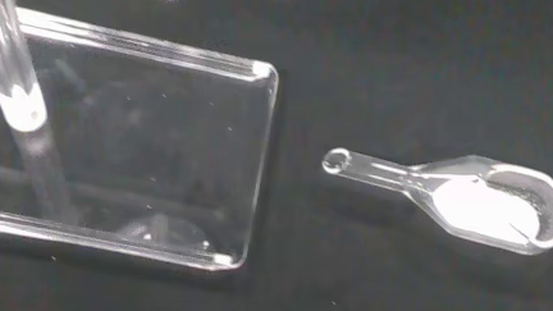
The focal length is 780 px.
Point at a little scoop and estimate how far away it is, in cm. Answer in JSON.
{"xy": [490, 202], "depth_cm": 34.0}
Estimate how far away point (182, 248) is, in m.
0.32
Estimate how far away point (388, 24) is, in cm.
37.1
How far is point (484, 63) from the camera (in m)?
0.37
